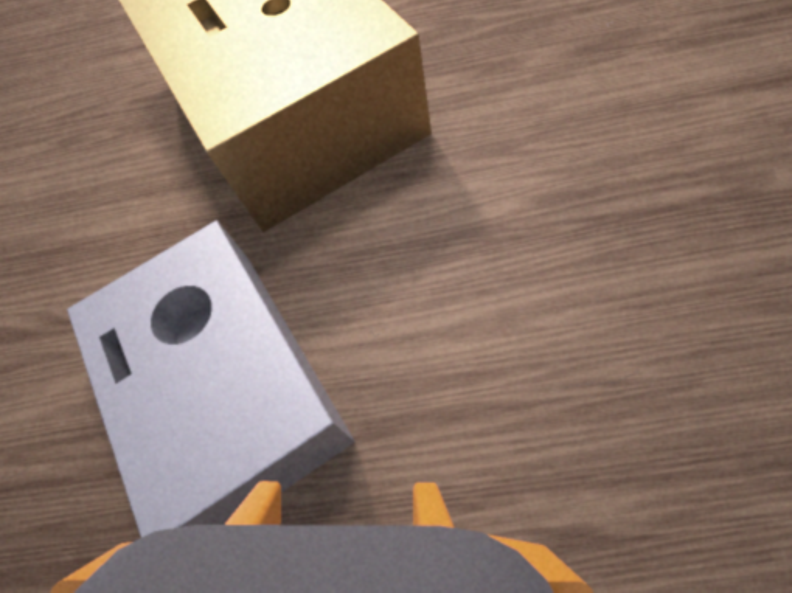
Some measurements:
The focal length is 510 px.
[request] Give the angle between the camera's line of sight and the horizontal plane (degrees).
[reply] 62°
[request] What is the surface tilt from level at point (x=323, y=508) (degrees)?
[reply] 0°
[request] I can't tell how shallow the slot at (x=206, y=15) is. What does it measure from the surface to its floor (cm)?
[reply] 1.1 centimeters
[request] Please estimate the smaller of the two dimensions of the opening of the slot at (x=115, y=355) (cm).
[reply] 0.7 centimeters
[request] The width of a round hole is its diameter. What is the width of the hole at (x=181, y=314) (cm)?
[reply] 2.6 centimeters
